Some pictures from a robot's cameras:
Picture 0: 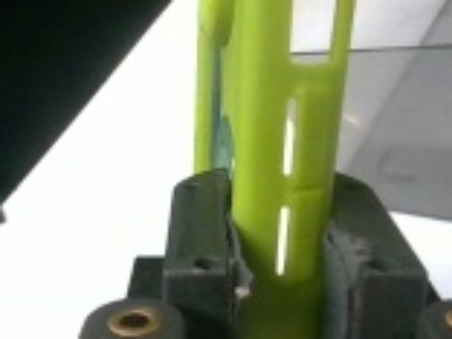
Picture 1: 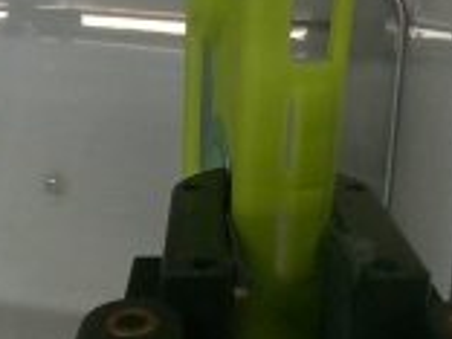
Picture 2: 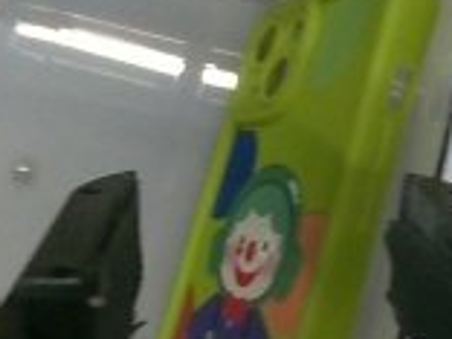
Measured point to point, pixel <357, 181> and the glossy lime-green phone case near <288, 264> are 2.7 cm apart.
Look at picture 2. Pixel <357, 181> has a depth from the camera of 14.1 cm.
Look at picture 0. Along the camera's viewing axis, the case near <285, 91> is 8.1 cm out.
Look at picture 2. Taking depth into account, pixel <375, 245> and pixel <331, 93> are 4.0 cm apart.
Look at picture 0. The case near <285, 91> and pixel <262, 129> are 0.6 cm apart.
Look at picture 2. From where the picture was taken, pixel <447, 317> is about 7.9 cm away.
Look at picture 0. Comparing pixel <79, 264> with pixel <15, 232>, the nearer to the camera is pixel <79, 264>.
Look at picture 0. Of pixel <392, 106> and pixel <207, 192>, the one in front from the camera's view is pixel <207, 192>.
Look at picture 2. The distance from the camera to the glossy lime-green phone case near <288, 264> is 15.2 cm.
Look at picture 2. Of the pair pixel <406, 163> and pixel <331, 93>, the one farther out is pixel <331, 93>.
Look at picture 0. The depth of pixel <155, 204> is 39.5 cm.
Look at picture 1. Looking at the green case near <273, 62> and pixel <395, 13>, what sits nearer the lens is the green case near <273, 62>.
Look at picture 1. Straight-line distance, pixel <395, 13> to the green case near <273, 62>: 14.1 cm.
